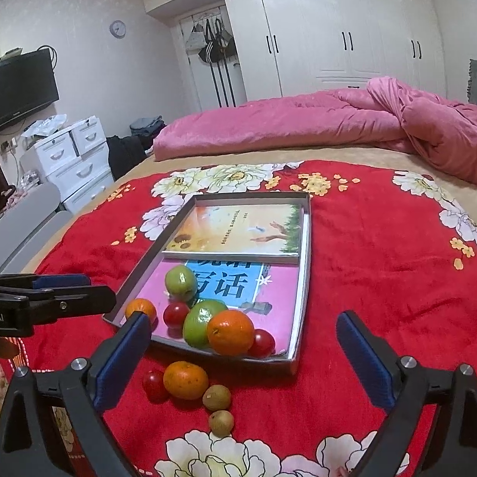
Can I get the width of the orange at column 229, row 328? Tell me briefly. I'd say 0.039 m.
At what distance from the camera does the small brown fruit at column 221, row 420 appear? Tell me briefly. It's roughly 0.157 m from the lens.
